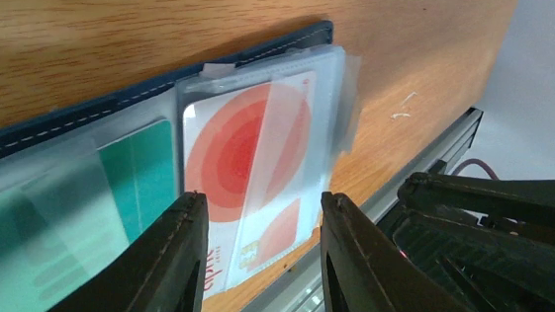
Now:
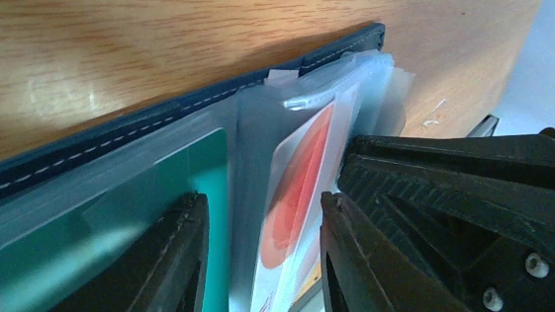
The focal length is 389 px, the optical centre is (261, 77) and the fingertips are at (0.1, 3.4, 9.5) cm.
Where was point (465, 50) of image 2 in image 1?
[432, 44]
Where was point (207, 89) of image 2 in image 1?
[142, 83]
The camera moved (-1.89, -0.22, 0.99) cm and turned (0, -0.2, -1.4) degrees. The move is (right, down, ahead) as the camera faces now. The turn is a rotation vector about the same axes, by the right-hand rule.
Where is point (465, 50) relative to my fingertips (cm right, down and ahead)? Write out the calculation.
Same point in image 1: (432, 44)
Lens distortion: small
Corrected for the turn = (432, 44) rotated by (0, 0.2, 1.4) degrees = (434, 48)
Parallax in x = 434 - 465 = -31 px
Pixels from centre = 434 - 261 = 173 px
Depth = (focal length · move right - pixels from centre · move ahead) / parallax = (389 · (-1.89) - 173 · 0.99) / (-31) = (-735.21 - 171.27) / (-31) = -906.48 / (-31) = 29.2 cm
Right of the camera = (x - centre x) · depth / focal length = (465 - 261) · 29.2 / 389 = 15.3 cm
Down from the camera = (y - centre y) · depth / focal length = (50 - 77) · 29.2 / 389 = -2.0 cm
From the fingertips = (right, down, depth) - fingertips = (15.3, -2.0, 29.2) - (0.1, 3.4, 9.5) = (15.2, -5.4, 19.7) cm
Would the fingertips close on that exact spot? no
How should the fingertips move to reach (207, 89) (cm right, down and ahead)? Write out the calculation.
Same point in image 1: (142, 83)
Lens distortion: small
Corrected for the turn = (142, 83) rotated by (0, 0.2, 1.4) degrees = (143, 80)
Parallax in x = 143 - 207 = -64 px
Pixels from centre = 143 - 261 = -118 px
Depth = (focal length · move right - pixels from centre · move ahead) / parallax = (389 · (-1.89) - (-118) · 0.99) / (-64) = (-735.21 - (-116.82)) / (-64) = -618.39 / (-64) = 9.7 cm
Right of the camera = (x - centre x) · depth / focal length = (207 - 261) · 9.7 / 389 = -1.3 cm
Down from the camera = (y - centre y) · depth / focal length = (89 - 77) · 9.7 / 389 = 0.3 cm
From the fingertips = (right, down, depth) - fingertips = (-1.3, 0.3, 9.7) - (0.1, 3.4, 9.5) = (-1.4, -3.1, 0.2) cm
Would the fingertips close on that exact spot? no
